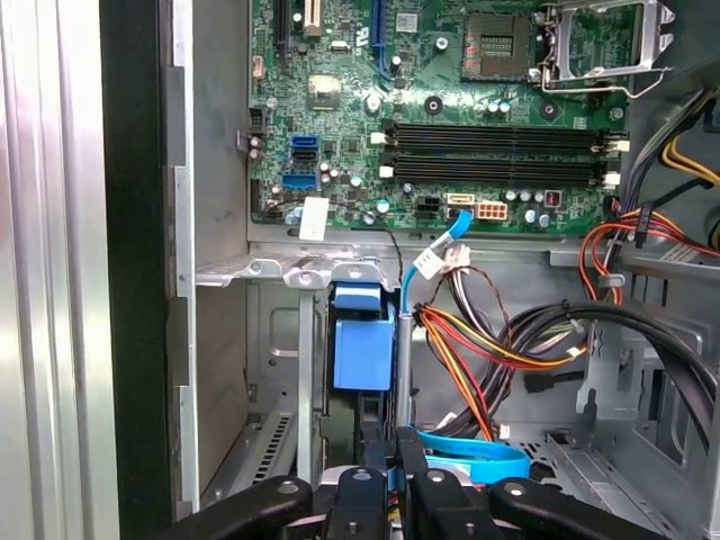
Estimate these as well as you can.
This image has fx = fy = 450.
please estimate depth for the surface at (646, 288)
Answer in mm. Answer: About 259 millimeters
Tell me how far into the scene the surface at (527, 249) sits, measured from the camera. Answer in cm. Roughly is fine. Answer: About 31 centimeters
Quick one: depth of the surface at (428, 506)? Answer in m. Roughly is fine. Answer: About 0.10 meters
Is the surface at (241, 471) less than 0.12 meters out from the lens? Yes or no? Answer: No
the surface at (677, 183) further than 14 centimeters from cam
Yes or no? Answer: Yes
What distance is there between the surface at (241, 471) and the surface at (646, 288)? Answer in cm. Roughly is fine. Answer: About 25 centimeters
